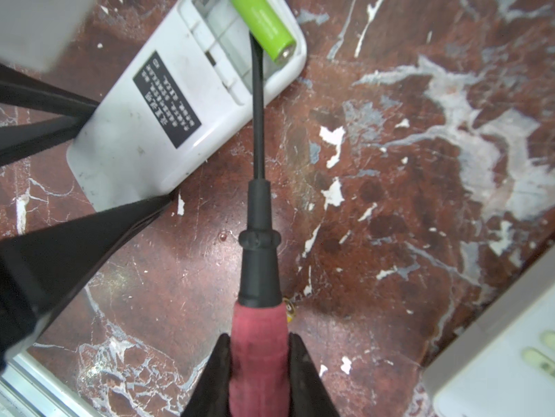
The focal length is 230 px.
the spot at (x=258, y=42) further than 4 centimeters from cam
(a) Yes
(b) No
(a) Yes

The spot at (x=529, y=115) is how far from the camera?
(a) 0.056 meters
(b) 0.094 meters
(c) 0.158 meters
(b) 0.094 meters

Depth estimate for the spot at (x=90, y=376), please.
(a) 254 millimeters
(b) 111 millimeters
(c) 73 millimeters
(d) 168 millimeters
(d) 168 millimeters

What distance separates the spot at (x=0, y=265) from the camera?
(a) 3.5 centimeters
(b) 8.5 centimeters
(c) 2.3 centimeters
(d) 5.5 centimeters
(d) 5.5 centimeters

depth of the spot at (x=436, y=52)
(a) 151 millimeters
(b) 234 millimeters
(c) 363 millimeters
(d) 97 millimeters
(d) 97 millimeters

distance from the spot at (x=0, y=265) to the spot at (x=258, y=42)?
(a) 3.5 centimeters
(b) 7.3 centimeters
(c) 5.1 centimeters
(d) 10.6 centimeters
(d) 10.6 centimeters

